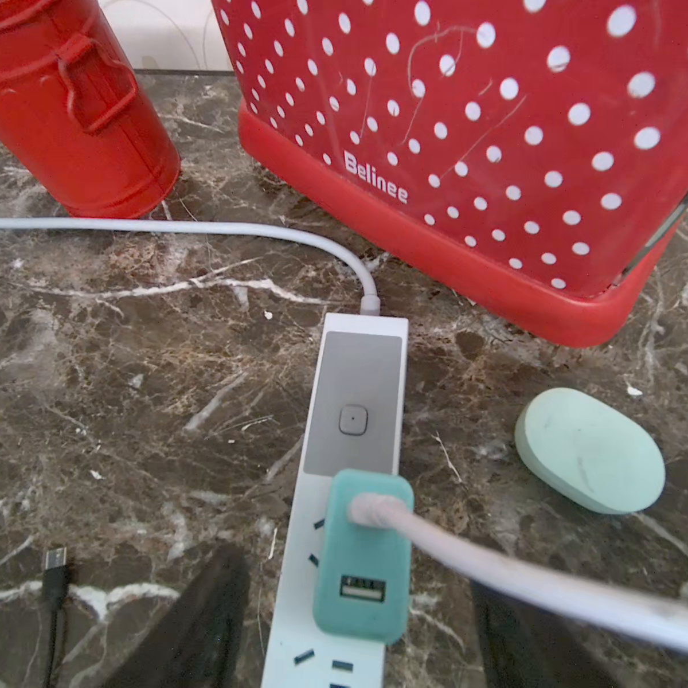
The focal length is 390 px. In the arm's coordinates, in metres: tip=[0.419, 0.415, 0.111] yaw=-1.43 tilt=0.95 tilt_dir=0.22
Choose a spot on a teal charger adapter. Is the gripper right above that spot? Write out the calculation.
Teal charger adapter: pixel (362, 591)
Spot straight below the gripper: (367, 561)
Error right in the picture ≈ -0.001 m
Error up in the picture ≈ -0.008 m
Picture right, in the arm's axes = (cos(yaw), sin(yaw)) = (cos(-1.43), sin(-1.43)) = (0.140, -0.990)
Picture up, in the arm's axes = (-sin(yaw), cos(yaw)) = (0.990, 0.140)
Move = error right × picture right + error up × picture up = -0.001 × (0.140, -0.990) + (-0.008) × (0.990, 0.140) = (-0.008, 0.000) m
Goal = tip + move = (0.419, 0.415) + (-0.008, 0.000) = (0.411, 0.415) m
Distance to move = √((-0.008)² + 0.000²) = 0.008 m
Lined up (within 0.02 m)? 0.008 < 0.02, so yes
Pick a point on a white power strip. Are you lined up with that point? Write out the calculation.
White power strip: pixel (312, 657)
Spot straight below the gripper: (367, 561)
Error right in the picture ≈ -0.024 m
Error up in the picture ≈ -0.030 m
Picture right, in the arm's axes = (cos(yaw), sin(yaw)) = (cos(-1.43), sin(-1.43)) = (0.140, -0.990)
Picture up, in the arm's axes = (-sin(yaw), cos(yaw)) = (0.990, 0.140)
Move = error right × picture right + error up × picture up = -0.024 × (0.140, -0.990) + (-0.030) × (0.990, 0.140) = (-0.033, 0.020) m
Goal = tip + move = (0.419, 0.415) + (-0.033, 0.020) = (0.386, 0.435) m
Distance to move = √((-0.033)² + 0.020²) = 0.039 m
Lined up (within 0.02 m)? 0.039 ≥ 0.02, so no
